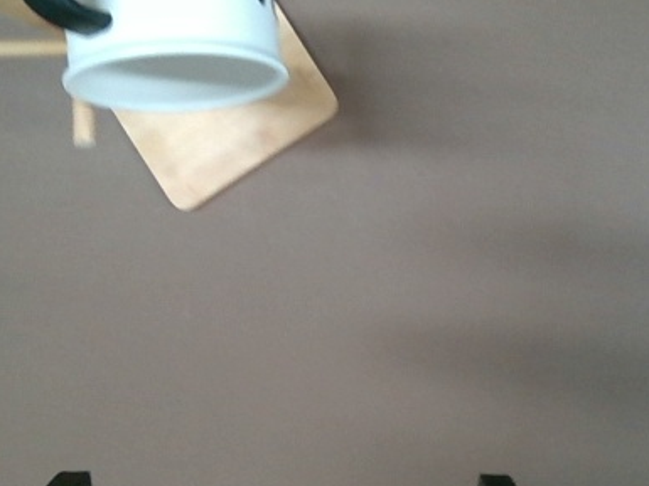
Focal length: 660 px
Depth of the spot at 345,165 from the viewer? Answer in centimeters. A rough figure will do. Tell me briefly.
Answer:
The camera is 54 cm from the spot at 345,165.
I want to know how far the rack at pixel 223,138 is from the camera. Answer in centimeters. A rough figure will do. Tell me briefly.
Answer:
The depth is 54 cm.
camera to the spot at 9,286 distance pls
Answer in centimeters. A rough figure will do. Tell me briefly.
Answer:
58 cm.
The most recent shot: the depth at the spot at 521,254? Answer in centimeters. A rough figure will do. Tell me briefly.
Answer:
About 53 cm from the camera.
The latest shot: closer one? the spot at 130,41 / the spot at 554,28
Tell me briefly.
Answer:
That's the spot at 130,41.
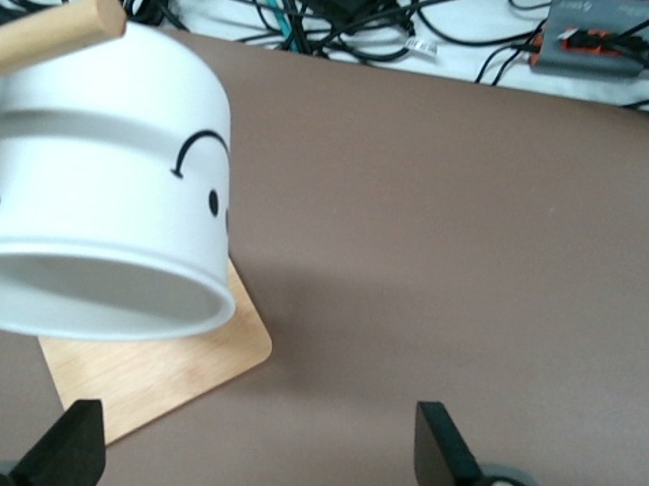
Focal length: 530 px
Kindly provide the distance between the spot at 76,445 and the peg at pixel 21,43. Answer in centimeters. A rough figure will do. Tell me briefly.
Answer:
Close to 10 cm.
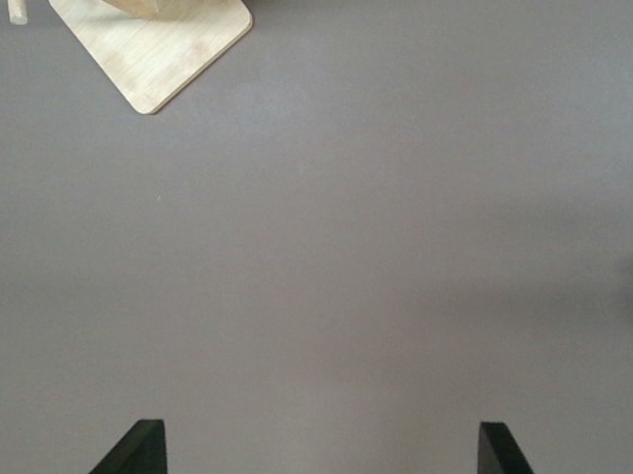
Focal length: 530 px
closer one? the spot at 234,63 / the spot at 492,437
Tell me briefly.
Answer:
The spot at 492,437, I think.
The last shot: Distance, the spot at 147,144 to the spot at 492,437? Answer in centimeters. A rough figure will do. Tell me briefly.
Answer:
About 54 cm.
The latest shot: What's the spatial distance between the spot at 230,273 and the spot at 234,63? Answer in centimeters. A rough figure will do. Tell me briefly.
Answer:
Roughly 23 cm.
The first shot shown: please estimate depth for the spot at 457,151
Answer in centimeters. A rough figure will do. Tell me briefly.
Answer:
52 cm.
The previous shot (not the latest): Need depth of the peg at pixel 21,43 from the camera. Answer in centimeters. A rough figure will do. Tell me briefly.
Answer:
Roughly 11 cm from the viewpoint.
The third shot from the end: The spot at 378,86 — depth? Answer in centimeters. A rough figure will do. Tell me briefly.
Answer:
Close to 53 cm.
